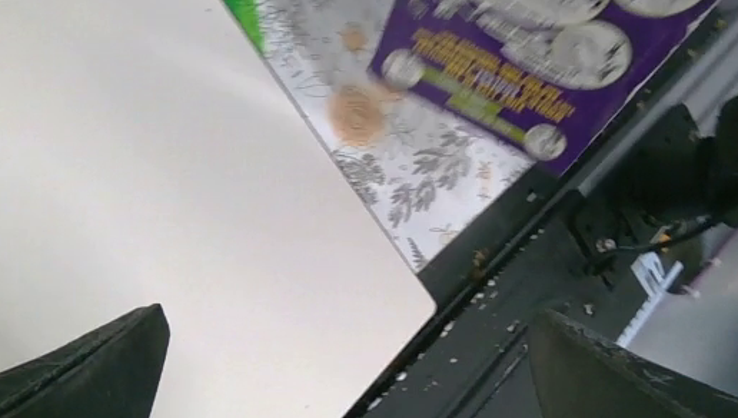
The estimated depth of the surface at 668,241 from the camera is 0.539 metres.
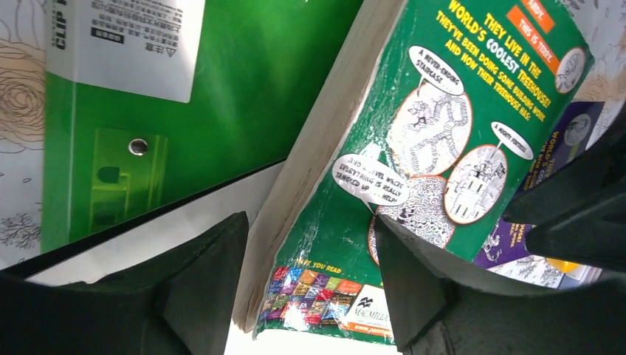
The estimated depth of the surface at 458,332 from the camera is 0.066 metres.
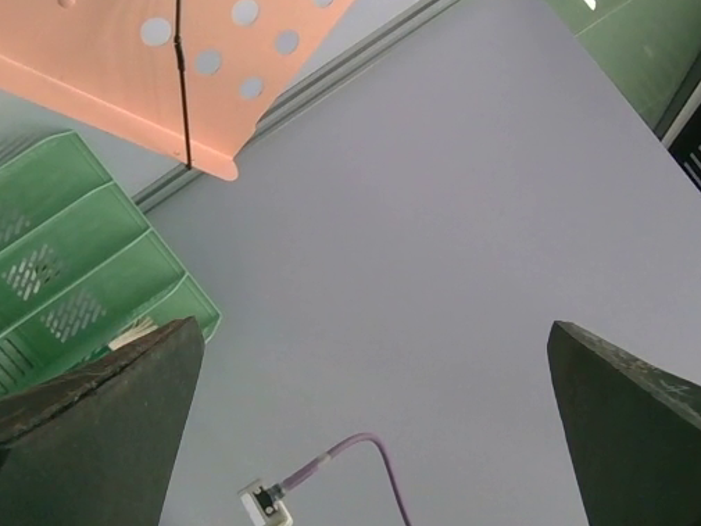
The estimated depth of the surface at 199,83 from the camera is 0.439 metres.
